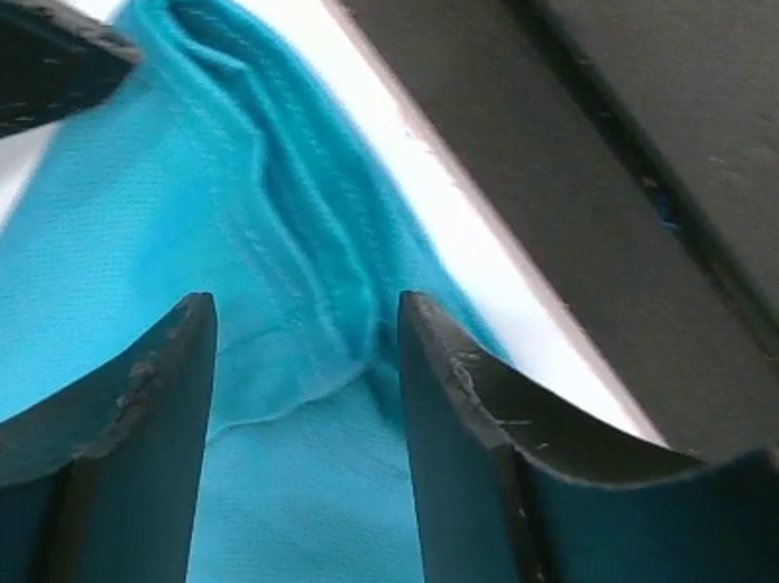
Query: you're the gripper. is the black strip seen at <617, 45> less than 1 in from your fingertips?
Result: no
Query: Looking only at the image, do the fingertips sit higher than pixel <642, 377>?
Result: yes
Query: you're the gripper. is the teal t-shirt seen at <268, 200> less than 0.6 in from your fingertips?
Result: no
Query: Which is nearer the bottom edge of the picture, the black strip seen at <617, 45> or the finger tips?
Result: the finger tips
